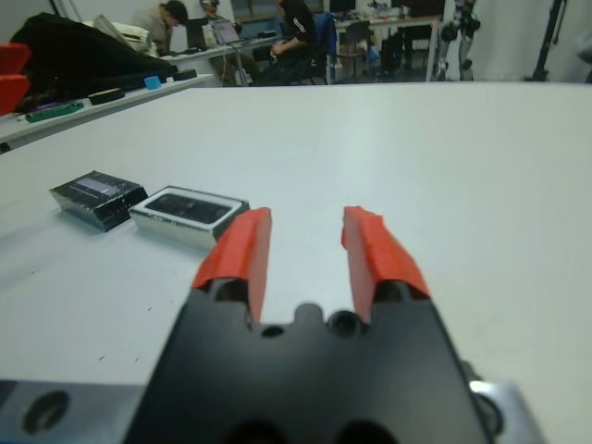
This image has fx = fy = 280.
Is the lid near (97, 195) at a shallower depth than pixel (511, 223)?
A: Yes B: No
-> B
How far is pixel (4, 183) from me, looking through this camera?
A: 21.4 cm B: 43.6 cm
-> B
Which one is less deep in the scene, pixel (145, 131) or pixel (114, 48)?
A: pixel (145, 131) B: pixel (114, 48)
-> A
